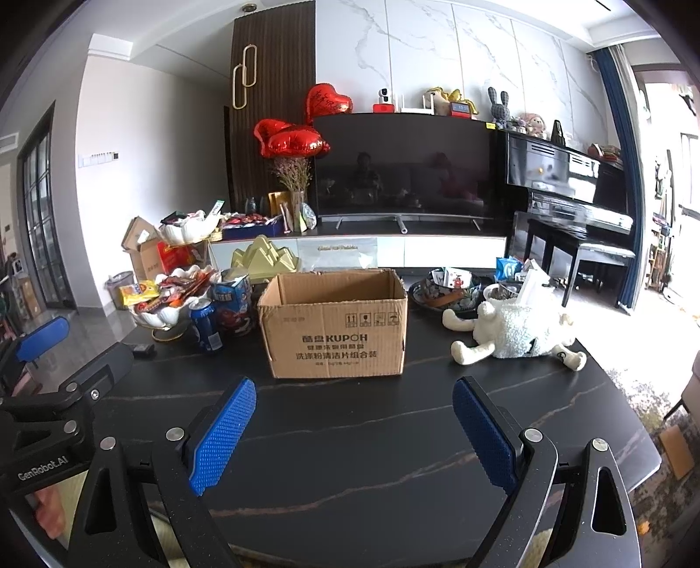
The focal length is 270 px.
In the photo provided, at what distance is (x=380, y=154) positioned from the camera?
1570mm

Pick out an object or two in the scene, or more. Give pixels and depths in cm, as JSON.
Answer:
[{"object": "white plush sheep", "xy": [514, 330], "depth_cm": 45.1}, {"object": "open cardboard box", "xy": [334, 325], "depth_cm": 41.3}, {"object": "blue drink can", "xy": [206, 325], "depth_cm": 50.4}, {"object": "yellow bag", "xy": [138, 292], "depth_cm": 54.0}, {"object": "white two-tier shell stand", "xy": [167, 311], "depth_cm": 48.8}, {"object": "blue snack tin", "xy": [233, 302], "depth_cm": 55.8}]

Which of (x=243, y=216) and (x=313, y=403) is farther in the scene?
(x=243, y=216)

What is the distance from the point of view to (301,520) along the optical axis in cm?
23.9

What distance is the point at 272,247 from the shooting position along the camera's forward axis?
2.211ft

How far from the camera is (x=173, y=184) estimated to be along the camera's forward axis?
7.572ft

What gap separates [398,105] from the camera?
1.433 m

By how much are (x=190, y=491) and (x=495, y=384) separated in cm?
49.4

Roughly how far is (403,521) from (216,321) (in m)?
0.506

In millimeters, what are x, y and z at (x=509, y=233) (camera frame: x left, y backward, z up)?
(-998, -1497, 432)

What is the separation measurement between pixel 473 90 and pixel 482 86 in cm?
8.9

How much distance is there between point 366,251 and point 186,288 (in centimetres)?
47.4

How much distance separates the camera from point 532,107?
1338mm

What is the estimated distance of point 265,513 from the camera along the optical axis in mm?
243

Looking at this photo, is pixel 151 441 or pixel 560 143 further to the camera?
pixel 560 143

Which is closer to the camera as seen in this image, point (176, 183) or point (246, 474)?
point (246, 474)

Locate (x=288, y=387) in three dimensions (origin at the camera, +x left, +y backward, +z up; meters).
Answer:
(0.116, -0.453, -0.154)

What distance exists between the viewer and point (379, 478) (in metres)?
0.294
